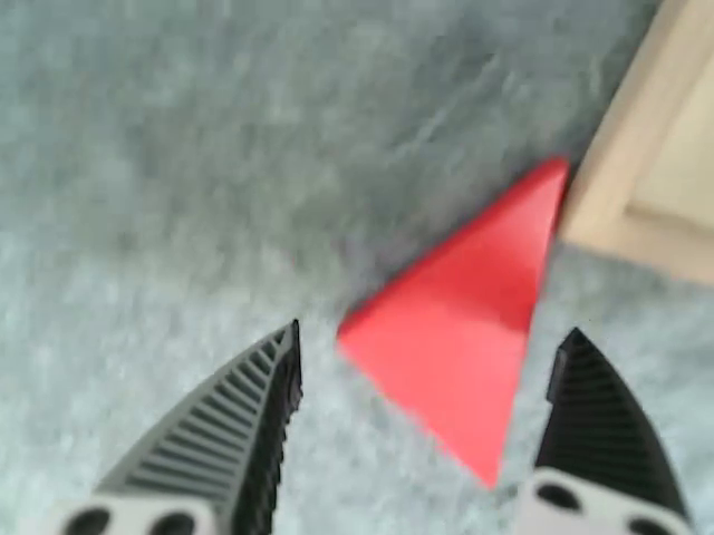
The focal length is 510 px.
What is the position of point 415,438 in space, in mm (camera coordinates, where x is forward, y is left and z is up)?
(164, -23, -56)

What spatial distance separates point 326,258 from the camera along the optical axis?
137mm

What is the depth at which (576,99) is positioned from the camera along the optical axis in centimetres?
11.7

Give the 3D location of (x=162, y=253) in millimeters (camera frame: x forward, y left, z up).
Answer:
(135, 49, 3)

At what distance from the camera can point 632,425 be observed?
0.085 metres

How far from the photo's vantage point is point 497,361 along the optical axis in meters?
0.138

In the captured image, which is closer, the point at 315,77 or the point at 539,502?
the point at 539,502

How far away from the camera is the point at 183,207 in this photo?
0.424ft

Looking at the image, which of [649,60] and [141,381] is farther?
[141,381]

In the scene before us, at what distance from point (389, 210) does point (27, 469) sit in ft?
0.497

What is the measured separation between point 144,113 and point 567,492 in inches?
4.48

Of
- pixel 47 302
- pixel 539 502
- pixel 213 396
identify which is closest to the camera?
pixel 539 502

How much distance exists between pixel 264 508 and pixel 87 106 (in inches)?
3.83

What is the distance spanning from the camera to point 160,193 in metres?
0.128

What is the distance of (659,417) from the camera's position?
15.4 cm

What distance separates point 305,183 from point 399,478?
107 mm

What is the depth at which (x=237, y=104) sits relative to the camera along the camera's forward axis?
0.389ft

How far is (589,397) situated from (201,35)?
109 mm

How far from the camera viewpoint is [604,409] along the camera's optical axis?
0.294 feet

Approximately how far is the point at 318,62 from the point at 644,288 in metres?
0.103

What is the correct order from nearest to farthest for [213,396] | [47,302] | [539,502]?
[539,502], [213,396], [47,302]

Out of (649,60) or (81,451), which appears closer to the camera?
(649,60)

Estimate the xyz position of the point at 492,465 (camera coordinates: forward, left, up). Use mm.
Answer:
(155, -45, -61)
